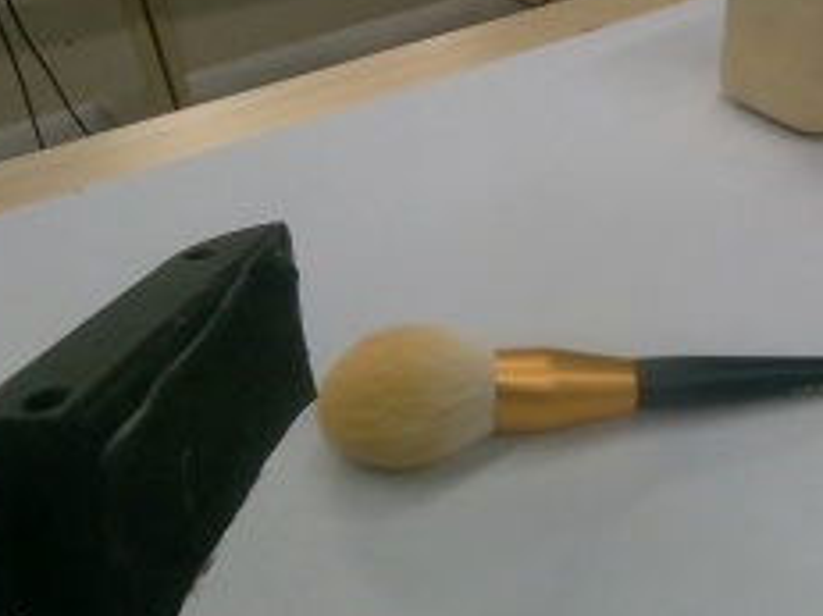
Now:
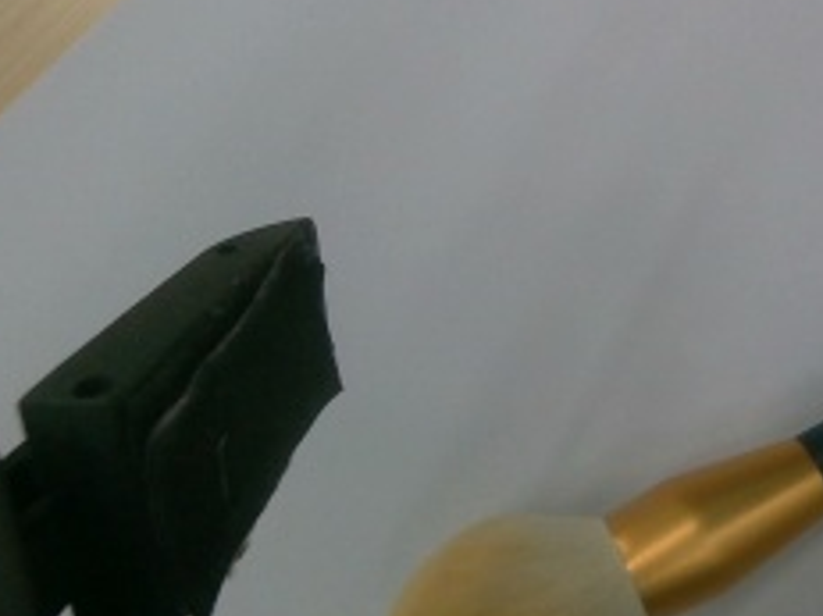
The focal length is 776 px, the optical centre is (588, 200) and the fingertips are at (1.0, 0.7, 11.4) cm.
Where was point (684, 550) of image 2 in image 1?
[534, 373]
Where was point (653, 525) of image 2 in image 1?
[521, 357]
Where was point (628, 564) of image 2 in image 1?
[497, 369]
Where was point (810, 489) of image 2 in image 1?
[626, 381]
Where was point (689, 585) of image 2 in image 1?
[528, 400]
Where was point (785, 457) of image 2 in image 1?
[619, 362]
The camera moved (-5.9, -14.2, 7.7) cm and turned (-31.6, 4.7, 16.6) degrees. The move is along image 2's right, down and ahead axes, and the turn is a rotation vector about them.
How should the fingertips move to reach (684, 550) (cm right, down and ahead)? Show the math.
In image 1: (534, 373)
Lens distortion: small
With the camera's turn undone = (534, 373) rotated by (31.6, -4.7, -16.6) degrees = (456, -43)
Parallax in y = -43 − 550 = -593 px
Pixels from centre = -43 − 200 = -243 px
Depth = (focal length × move down − pixels from centre × move ahead) ÷ parallax = (776 × (-14.2) − (-243) × 7.7) ÷ (-593) = (-11019.2 − (-1871.1)) ÷ (-593) = -9148.1 ÷ (-593) = 15.4 cm
Right of the camera = (x − centre x) × depth ÷ focal length = (684 − 588) × 15.4 ÷ 776 = 1.9 cm
Down from the camera = (y − centre y) × depth ÷ focal length = (550 − 200) × 15.4 ÷ 776 = 6.9 cm
Offset = (right, down, depth) − fingertips = (1.9, 6.9, 15.4) − (1.0, 0.7, 11.4) = (0.9, 6.2, 4.0) cm
Would closing now pinch that exact spot? no
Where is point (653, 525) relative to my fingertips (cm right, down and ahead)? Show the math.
In image 1: (521, 357)
Lens distortion: small
With the camera's turn undone = (521, 357) rotated by (31.6, -4.7, -16.6) degrees = (437, -55)
Parallax in y = -55 − 525 = -580 px
Pixels from centre = -55 − 200 = -255 px
Depth = (focal length × move down − pixels from centre × move ahead) ÷ parallax = (776 × (-14.2) − (-255) × 7.7) ÷ (-580) = (-11019.2 − (-1963.5)) ÷ (-580) = -9055.7 ÷ (-580) = 15.6 cm
Right of the camera = (x − centre x) × depth ÷ focal length = (653 − 588) × 15.6 ÷ 776 = 1.3 cm
Down from the camera = (y − centre y) × depth ÷ focal length = (525 − 200) × 15.6 ÷ 776 = 6.5 cm
Offset = (right, down, depth) − fingertips = (1.3, 6.5, 15.6) − (1.0, 0.7, 11.4) = (0.3, 5.8, 4.2) cm
Would closing now pinch that exact spot? no
